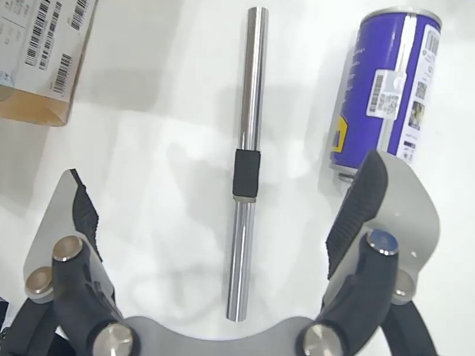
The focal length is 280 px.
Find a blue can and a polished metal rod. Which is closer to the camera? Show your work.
Blue can: pixel (386, 84), depth ≈ 15.3 cm
Polished metal rod: pixel (250, 78), depth ≈ 20.8 cm
Depths: 15.3 < 20.8
Closer: blue can
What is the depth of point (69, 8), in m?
0.226
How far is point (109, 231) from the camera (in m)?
0.244
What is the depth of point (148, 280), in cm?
23.4
